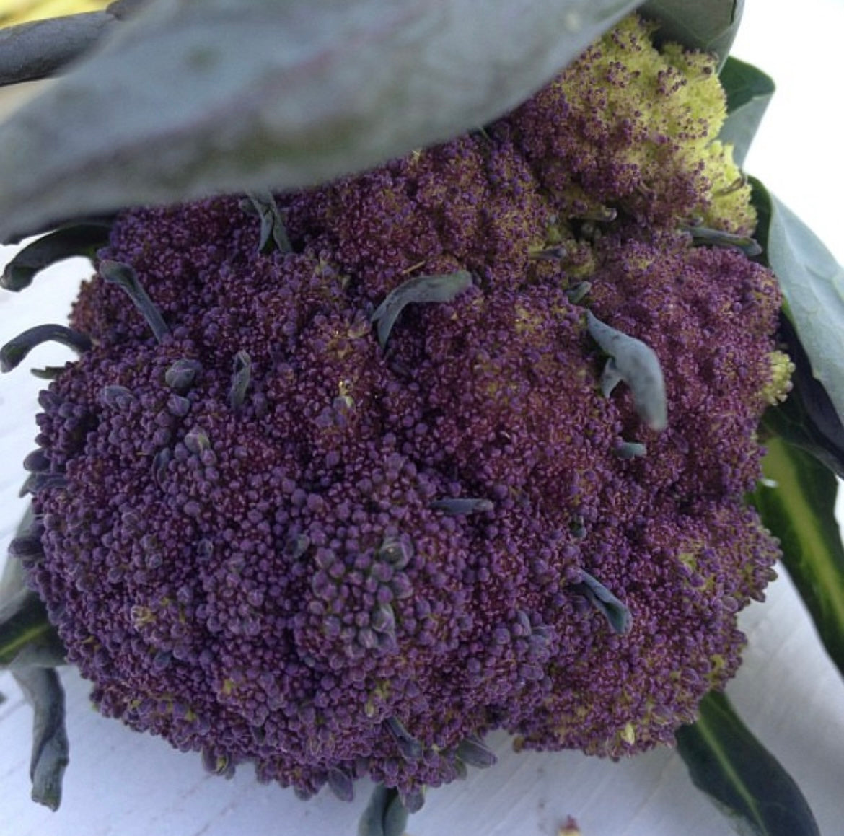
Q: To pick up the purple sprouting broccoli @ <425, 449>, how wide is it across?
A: 0.149 m
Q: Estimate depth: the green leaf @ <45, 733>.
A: 0.293 m
